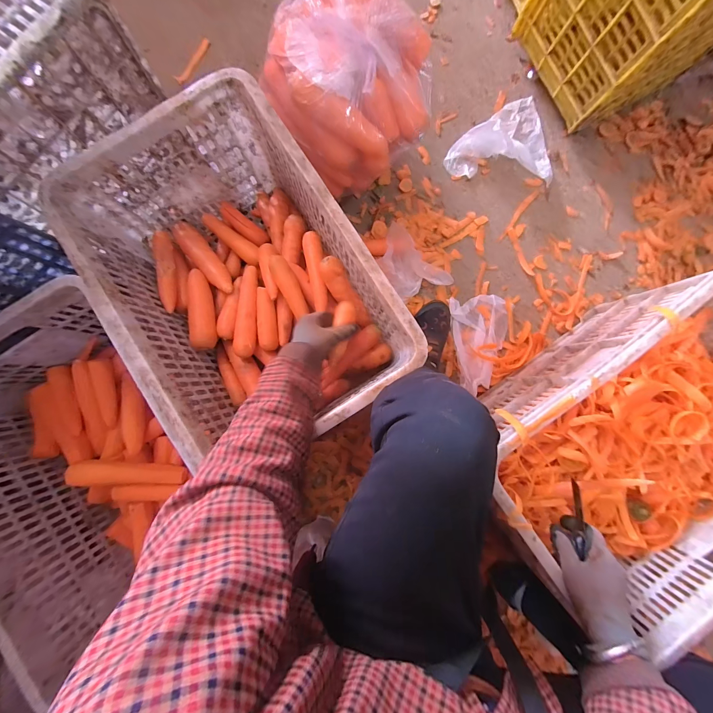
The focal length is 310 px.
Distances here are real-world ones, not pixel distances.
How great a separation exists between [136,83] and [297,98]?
282mm

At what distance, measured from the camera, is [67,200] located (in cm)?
45.8

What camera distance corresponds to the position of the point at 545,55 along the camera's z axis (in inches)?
26.13

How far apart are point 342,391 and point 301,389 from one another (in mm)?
210

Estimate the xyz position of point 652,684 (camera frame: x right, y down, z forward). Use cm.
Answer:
(29.6, 32.8, 30.8)

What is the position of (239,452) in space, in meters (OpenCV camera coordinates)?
(-0.129, 0.106, 0.340)

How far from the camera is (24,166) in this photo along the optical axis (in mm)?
432

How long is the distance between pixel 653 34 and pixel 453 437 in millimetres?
769

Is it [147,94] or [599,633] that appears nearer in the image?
[599,633]

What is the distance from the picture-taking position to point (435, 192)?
720 millimetres

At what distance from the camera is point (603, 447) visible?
0.49 metres

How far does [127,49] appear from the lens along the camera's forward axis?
462 mm

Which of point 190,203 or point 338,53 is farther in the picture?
point 190,203

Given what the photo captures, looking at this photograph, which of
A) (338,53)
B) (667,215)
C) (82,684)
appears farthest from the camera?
(667,215)

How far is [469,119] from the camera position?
72.5 cm

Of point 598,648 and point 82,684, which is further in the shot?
point 598,648

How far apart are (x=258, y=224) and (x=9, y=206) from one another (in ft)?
1.26

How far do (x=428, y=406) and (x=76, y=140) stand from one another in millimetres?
648

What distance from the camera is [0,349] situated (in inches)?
18.12

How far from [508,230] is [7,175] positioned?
88.2cm

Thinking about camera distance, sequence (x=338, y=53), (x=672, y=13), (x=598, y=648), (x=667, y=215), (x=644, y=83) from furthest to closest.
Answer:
(x=667, y=215)
(x=644, y=83)
(x=672, y=13)
(x=338, y=53)
(x=598, y=648)

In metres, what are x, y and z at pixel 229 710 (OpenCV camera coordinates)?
(-0.064, 0.179, 0.155)

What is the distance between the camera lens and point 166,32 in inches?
29.14
